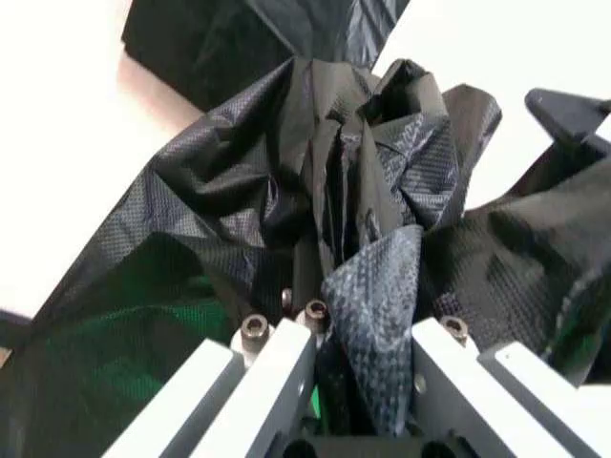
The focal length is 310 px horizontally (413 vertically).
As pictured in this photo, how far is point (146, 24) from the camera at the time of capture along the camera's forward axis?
35.8 centimetres

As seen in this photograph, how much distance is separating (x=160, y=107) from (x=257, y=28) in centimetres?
15.5

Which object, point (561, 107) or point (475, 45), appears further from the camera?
point (475, 45)

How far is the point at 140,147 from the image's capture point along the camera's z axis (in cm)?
43.1

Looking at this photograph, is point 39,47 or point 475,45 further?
point 475,45

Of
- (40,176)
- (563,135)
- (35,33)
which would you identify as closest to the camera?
(563,135)

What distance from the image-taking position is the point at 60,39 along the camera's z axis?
1.192 feet

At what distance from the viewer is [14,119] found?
0.38 metres

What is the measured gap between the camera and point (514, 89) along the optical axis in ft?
1.90

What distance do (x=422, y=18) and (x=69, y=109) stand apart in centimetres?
51.1

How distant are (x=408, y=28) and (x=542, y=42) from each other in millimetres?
286

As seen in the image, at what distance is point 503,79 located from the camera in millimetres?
565

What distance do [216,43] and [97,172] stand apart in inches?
8.44

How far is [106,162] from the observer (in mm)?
426

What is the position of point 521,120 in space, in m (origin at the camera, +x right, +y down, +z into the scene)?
(0.435, -0.166, 0.614)

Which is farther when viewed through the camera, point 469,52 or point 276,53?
point 469,52

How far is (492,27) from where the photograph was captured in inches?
20.50

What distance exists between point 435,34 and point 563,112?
403 mm

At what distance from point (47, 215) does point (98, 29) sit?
0.21m

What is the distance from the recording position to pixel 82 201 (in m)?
0.43

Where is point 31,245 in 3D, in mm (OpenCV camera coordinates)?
(-385, 15, 435)

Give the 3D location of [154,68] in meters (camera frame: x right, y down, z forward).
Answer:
(-0.186, -0.153, 0.384)

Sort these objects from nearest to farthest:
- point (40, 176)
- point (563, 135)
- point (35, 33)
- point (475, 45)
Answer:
1. point (563, 135)
2. point (35, 33)
3. point (40, 176)
4. point (475, 45)
